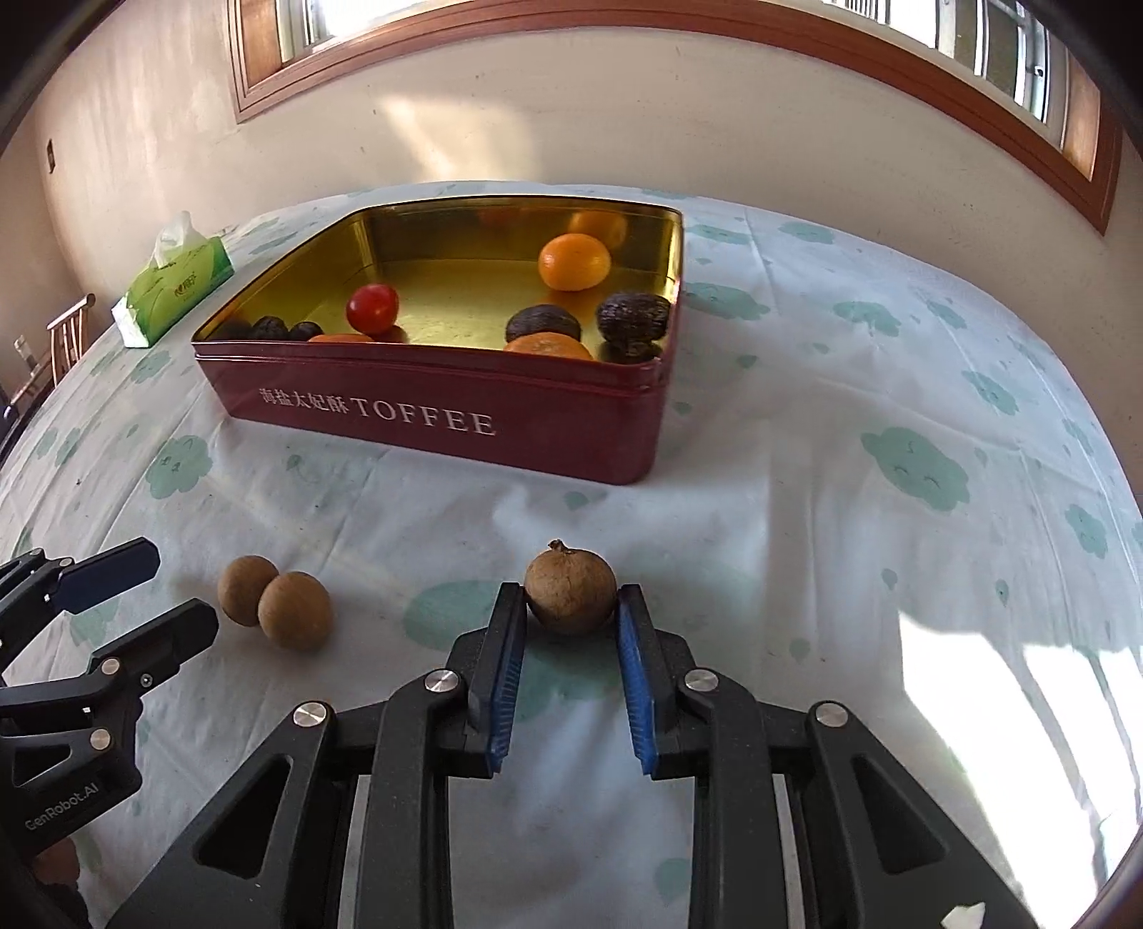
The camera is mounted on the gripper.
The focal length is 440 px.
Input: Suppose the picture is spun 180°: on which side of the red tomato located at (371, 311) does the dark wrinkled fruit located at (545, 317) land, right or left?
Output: left
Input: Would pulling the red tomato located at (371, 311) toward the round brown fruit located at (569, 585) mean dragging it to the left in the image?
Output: no
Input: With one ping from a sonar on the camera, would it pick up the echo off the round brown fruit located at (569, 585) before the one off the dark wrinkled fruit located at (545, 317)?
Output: yes
